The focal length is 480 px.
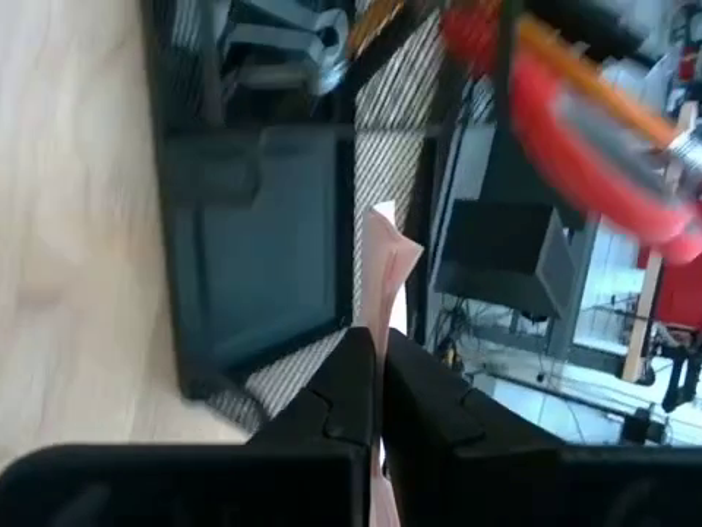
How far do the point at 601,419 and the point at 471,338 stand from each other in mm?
721

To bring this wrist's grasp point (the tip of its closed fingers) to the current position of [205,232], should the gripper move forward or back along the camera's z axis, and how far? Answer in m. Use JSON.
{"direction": "forward", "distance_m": 0.069}

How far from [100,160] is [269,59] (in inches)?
2.52

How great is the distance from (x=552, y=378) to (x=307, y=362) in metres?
2.519

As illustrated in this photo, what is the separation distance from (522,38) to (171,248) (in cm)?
13.6

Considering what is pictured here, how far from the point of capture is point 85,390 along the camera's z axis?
0.507 feet

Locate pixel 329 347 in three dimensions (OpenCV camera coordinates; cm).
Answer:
(-1.2, 4.6, 26.0)

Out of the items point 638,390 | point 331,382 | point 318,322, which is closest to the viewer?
point 331,382

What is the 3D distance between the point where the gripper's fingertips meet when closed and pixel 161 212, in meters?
0.099

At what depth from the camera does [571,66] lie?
15.1 cm

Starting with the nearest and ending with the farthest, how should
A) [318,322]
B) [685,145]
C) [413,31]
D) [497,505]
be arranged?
[497,505]
[685,145]
[413,31]
[318,322]

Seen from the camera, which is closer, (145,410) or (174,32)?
(174,32)

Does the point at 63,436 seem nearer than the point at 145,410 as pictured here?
Yes

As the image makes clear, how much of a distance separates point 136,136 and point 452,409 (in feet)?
0.449

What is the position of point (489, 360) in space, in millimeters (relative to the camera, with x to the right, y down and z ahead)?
(754, 535, 2641)

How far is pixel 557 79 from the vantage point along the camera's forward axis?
5.86 inches

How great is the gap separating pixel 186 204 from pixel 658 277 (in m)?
2.278

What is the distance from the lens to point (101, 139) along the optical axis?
144mm

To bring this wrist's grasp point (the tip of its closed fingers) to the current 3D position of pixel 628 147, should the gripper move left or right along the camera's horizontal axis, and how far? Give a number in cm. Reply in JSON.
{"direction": "right", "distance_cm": 6.8}

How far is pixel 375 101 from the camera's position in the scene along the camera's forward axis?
24.6 cm

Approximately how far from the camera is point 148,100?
0.506 feet

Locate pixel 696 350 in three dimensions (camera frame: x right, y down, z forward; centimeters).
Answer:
(154.5, 39.1, 219.2)

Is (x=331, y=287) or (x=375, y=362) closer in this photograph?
(x=375, y=362)

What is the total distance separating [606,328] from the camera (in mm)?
2265

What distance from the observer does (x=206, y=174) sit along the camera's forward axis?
17.6 centimetres

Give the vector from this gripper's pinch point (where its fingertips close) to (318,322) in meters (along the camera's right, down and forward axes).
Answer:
(-0.022, 0.012, 0.139)

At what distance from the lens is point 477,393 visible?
0.237ft
